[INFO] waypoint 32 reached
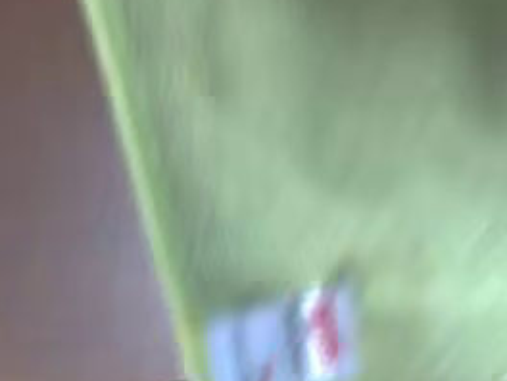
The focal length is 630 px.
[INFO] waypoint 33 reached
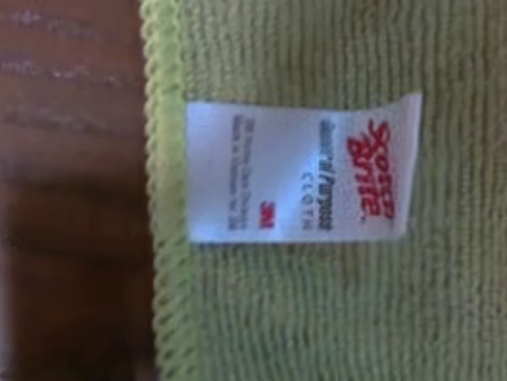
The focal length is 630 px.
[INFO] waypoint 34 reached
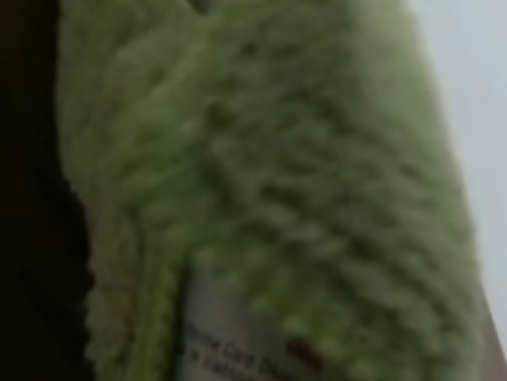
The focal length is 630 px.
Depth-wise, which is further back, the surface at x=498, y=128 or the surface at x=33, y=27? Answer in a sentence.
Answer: The surface at x=498, y=128 is further.
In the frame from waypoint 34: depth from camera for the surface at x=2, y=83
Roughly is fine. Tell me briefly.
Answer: About 111 mm from the camera.
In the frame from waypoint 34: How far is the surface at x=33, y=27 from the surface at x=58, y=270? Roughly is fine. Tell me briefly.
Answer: Somewhere around 43 mm.
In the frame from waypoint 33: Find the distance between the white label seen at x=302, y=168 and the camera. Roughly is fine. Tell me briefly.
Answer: 97 mm or so.
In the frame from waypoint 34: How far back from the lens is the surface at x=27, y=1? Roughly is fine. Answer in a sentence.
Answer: The depth is 114 mm.
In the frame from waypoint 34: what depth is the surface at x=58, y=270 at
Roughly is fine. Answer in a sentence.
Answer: It's 120 mm away.
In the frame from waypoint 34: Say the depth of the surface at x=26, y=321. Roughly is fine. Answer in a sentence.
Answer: The depth is 115 mm.
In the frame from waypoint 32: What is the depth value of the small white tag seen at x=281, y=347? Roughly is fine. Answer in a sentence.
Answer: I'd say 157 mm.
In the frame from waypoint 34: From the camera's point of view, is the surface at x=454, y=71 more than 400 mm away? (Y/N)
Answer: N
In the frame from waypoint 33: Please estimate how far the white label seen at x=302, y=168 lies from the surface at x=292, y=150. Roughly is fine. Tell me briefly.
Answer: Approximately 3 mm.
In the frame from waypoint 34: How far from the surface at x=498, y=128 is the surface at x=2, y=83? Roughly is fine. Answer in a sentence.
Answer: I get 225 mm.
